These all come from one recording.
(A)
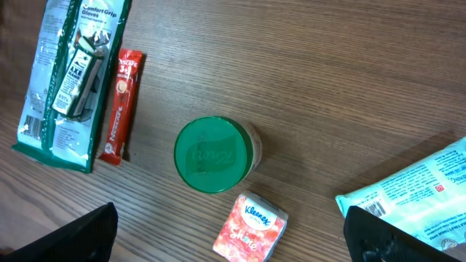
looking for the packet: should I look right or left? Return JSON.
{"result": "left"}
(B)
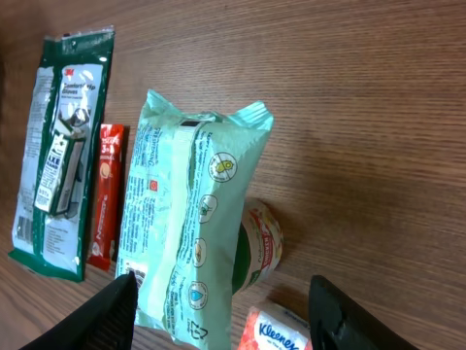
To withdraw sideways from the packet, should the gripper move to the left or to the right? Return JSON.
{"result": "right"}
